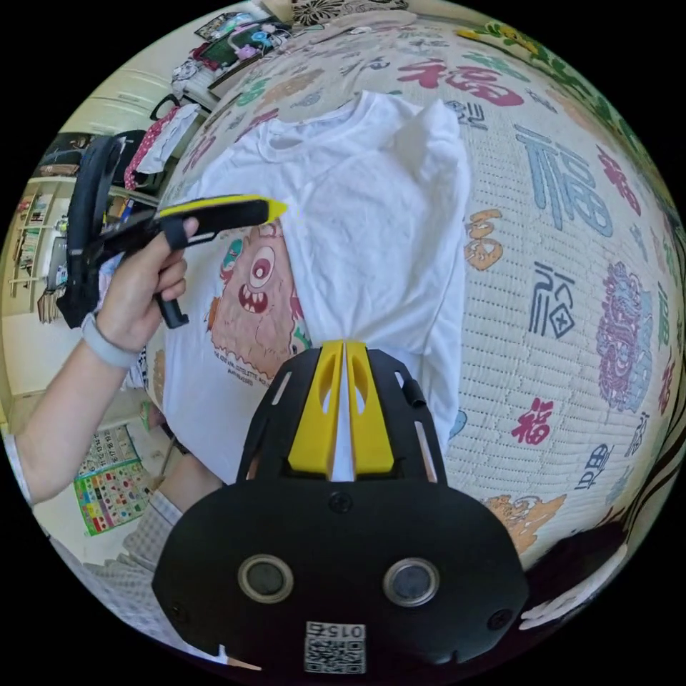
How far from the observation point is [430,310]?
134 millimetres

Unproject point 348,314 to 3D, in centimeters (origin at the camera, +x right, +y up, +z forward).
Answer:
(0.3, 2.8, 16.2)

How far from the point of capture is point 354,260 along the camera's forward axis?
0.16m

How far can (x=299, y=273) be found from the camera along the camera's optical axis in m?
0.17

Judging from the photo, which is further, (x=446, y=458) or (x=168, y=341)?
(x=168, y=341)

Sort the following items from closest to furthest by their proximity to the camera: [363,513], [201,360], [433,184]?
1. [363,513]
2. [433,184]
3. [201,360]

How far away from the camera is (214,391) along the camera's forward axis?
24.8cm

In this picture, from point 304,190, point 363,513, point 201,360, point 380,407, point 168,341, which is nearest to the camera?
point 363,513

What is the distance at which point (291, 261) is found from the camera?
0.18 metres

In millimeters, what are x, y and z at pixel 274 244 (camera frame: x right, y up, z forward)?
(-74, 108, 187)

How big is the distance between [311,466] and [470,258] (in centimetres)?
16.3

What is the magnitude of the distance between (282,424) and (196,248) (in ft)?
1.10

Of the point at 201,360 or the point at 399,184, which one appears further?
the point at 201,360

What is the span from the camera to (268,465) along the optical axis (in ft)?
0.19

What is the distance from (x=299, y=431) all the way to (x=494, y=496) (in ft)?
0.67

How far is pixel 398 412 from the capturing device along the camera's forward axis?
0.07 meters

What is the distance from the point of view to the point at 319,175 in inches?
6.34

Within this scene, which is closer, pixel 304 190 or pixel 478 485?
pixel 478 485

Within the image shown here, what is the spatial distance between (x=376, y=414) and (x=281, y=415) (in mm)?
36

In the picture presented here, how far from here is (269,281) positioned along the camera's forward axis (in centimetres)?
19.1

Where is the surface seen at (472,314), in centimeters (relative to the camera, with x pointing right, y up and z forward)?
(9.4, 2.5, 12.9)

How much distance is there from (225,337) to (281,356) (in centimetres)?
9.5

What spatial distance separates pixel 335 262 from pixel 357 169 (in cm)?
9.9
